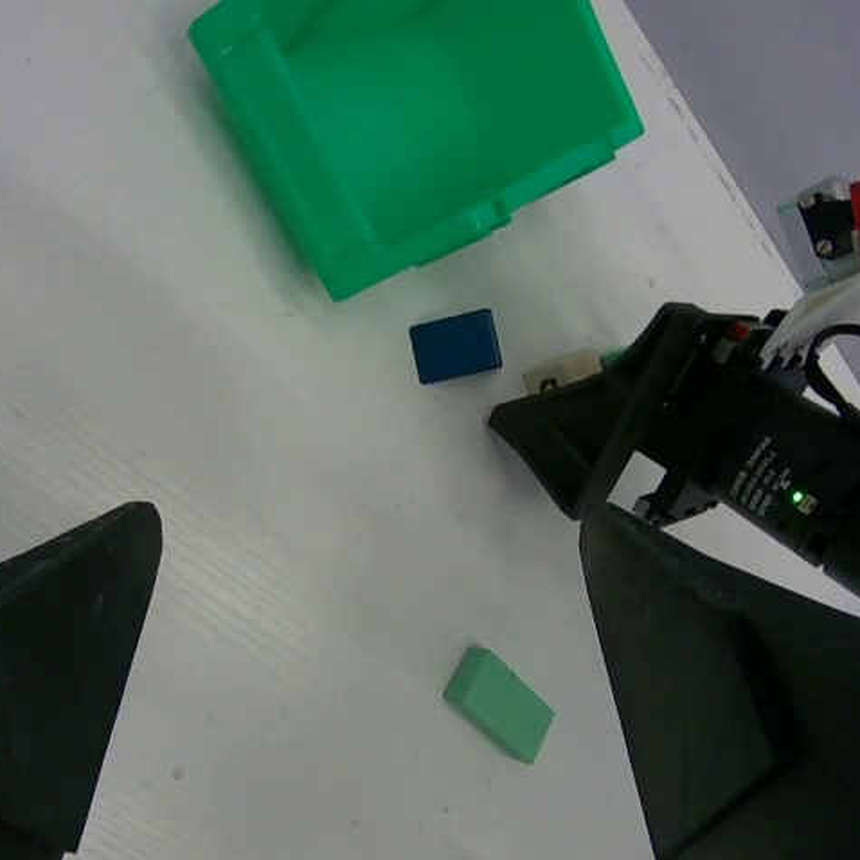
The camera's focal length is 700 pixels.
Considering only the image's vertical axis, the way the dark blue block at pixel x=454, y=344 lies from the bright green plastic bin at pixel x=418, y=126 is down.
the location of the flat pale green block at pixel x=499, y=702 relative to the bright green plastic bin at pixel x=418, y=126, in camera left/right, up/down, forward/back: 3.8 centimeters right, 28.7 centimeters down and 2.6 centimeters back
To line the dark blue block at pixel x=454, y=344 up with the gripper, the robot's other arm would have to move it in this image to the left.
